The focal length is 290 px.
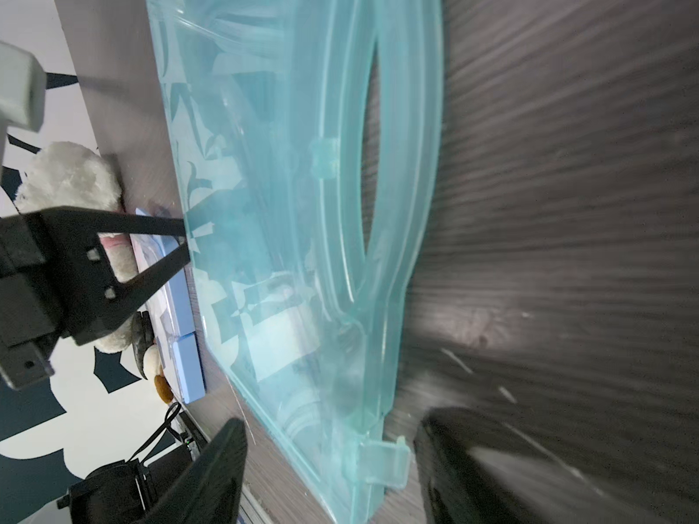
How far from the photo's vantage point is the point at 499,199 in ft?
0.213

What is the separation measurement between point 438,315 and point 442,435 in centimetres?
3.2

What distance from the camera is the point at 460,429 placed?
0.286 ft

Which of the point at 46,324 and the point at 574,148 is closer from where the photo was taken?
the point at 574,148

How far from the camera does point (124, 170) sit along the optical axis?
14.80 inches

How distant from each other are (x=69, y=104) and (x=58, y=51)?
0.301ft

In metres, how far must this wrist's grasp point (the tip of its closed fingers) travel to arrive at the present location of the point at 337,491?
0.042

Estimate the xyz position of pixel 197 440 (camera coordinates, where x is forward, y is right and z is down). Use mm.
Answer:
(406, -216, 237)

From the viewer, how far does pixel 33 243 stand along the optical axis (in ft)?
0.376

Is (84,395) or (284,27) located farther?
(84,395)

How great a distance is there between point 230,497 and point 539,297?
94 millimetres

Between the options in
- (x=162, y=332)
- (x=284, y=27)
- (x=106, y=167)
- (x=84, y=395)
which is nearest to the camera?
(x=284, y=27)

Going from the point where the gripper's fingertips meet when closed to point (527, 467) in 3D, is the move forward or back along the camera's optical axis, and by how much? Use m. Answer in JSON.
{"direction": "back", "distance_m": 0.020}

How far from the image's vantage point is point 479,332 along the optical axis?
0.249 feet

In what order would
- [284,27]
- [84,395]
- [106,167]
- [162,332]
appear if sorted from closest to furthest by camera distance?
[284,27] → [162,332] → [106,167] → [84,395]

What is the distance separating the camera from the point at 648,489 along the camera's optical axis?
5.8 centimetres

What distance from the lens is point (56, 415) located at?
52.6 cm

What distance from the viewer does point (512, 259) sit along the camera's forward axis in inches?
2.60

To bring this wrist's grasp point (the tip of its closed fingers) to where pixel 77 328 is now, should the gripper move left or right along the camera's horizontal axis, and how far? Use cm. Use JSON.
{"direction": "left", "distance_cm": 13.7}

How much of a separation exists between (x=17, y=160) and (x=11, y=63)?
608 mm

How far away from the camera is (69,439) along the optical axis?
1.755ft

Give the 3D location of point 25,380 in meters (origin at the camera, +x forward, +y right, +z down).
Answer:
(0.118, -0.137, 0.047)

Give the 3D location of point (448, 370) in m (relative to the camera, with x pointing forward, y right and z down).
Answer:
(0.086, 0.029, 0.029)

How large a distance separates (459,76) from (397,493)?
0.134 m

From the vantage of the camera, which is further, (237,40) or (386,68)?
(237,40)

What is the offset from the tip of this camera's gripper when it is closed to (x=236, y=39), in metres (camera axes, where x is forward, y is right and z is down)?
(0.002, -0.035, -0.121)

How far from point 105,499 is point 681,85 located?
510 mm
